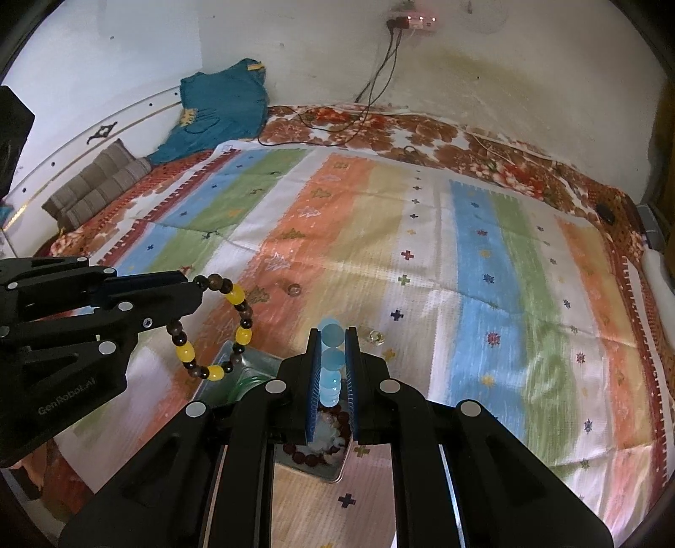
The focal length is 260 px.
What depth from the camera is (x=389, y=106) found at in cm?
80.0

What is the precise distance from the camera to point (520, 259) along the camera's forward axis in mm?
398

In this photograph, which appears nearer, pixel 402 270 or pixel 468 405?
pixel 468 405

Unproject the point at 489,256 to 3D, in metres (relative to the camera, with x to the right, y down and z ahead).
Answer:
(0.268, -0.034, 0.399)

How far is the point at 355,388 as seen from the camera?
80 millimetres

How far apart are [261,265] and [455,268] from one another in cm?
29.8

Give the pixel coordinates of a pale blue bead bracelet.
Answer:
[330,363]

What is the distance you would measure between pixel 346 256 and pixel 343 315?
102mm

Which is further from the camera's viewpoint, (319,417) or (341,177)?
(341,177)

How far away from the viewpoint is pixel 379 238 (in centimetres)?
41.8

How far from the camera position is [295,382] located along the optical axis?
0.267 feet

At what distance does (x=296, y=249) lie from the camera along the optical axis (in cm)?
40.4

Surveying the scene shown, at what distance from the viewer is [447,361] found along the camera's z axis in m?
0.276

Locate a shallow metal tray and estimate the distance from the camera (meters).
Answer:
[253, 363], 0.249 meters

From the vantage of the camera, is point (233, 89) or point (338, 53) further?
point (233, 89)

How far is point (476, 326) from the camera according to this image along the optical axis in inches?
11.99

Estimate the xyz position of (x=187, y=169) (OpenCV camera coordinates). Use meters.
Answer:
(-0.448, -0.317, 0.636)

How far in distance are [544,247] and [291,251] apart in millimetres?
523

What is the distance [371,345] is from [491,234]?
343 mm
